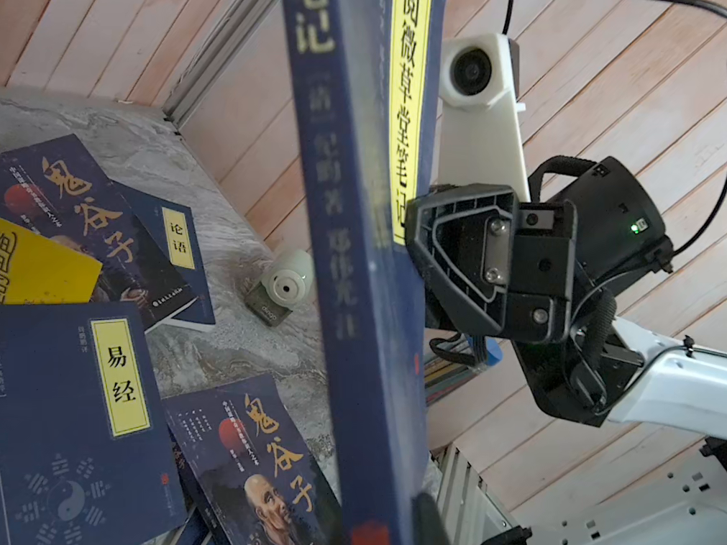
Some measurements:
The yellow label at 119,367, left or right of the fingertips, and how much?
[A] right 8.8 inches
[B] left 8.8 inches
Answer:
B
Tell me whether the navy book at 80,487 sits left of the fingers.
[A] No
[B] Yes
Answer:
B
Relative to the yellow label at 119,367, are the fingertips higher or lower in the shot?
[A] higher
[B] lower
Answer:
B
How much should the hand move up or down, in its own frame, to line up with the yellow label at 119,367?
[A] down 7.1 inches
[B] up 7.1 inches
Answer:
A
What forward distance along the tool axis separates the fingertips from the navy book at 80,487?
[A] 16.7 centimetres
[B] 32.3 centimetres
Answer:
A
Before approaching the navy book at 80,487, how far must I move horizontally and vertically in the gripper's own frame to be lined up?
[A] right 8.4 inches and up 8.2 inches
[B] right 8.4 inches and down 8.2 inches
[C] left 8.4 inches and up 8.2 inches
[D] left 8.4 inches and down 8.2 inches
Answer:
D
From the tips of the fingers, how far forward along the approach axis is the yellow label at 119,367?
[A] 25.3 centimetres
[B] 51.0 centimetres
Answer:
A
